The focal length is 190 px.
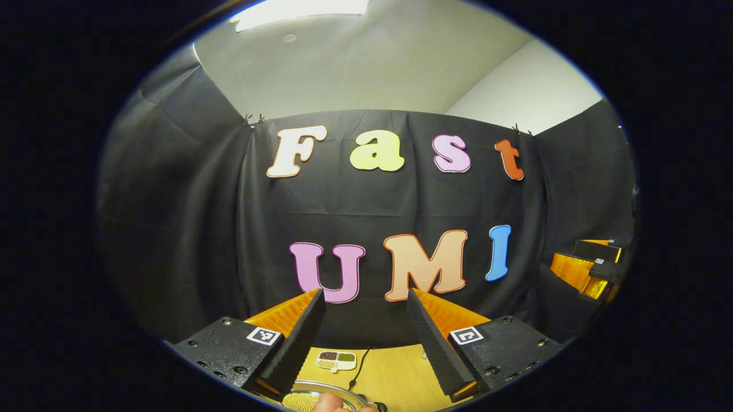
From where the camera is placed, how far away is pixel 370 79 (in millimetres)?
1200

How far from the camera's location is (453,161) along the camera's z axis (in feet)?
2.337

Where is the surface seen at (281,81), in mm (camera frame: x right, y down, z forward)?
(-681, -1151, 996)

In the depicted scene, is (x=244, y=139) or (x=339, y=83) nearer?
(x=244, y=139)

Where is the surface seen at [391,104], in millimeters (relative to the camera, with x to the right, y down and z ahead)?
(242, -1182, 1540)

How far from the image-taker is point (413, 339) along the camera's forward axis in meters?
0.583

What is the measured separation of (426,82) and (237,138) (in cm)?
155.7

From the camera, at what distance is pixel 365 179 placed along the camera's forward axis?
685 millimetres

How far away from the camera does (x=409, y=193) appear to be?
0.672 m

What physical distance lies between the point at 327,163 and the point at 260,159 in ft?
1.106

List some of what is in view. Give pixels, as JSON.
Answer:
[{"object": "round steel pot", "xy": [299, 400]}, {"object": "pale wooden table", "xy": [395, 375]}]

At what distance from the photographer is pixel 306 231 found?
651 millimetres

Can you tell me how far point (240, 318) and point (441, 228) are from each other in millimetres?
985

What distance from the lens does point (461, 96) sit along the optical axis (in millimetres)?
1286

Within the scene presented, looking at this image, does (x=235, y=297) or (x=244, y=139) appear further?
(x=244, y=139)

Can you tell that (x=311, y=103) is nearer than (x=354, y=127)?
No

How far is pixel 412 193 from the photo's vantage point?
26.43 inches

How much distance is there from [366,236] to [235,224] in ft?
1.927
